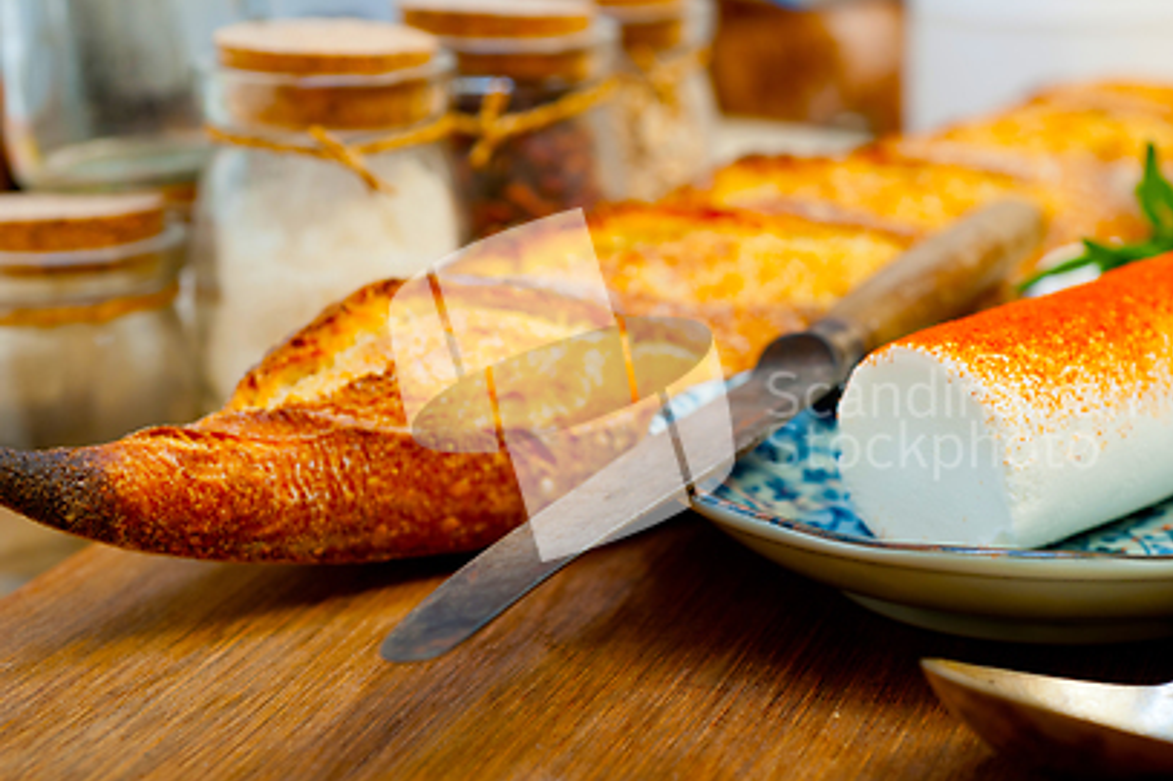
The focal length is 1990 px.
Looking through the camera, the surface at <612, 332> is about 507 millimetres away.
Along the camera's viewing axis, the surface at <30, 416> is 521 millimetres out.
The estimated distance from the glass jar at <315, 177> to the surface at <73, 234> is 65 millimetres.
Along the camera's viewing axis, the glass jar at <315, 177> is 539 millimetres out.
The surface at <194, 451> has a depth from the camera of 458 millimetres.
